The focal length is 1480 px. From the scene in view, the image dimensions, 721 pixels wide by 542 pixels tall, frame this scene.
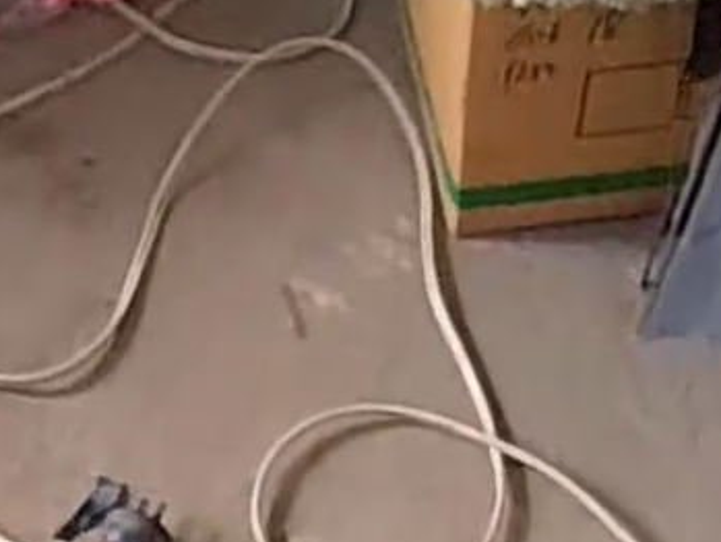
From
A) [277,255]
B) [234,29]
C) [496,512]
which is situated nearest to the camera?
[496,512]

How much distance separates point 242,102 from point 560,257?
0.219m

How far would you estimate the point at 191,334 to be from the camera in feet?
2.790

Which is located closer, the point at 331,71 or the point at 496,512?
the point at 496,512

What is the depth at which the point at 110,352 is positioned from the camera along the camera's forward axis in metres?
0.845

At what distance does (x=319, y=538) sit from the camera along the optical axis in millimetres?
787

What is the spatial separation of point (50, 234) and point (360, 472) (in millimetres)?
241

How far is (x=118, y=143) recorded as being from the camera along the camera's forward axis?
911 millimetres

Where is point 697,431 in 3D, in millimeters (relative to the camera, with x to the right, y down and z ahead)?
(188, 89, 823)

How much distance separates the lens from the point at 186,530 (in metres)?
0.780

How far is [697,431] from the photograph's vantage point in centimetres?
82.3

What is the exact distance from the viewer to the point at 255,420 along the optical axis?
822mm

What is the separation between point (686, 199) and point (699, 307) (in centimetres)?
8.0

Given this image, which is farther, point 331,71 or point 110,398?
point 331,71

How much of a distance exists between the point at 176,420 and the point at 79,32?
0.924 feet

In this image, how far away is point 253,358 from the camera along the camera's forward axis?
84.1 cm

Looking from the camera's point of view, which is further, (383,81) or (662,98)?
(383,81)

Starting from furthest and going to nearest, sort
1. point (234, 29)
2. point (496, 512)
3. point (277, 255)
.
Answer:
point (234, 29)
point (277, 255)
point (496, 512)

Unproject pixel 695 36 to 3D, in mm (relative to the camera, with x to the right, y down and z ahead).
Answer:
(179, -125, 783)

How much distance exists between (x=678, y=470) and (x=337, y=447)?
0.187m

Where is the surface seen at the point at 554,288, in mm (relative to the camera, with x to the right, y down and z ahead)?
(114, 10, 867)

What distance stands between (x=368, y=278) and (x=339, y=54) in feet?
0.527

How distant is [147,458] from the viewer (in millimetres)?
809
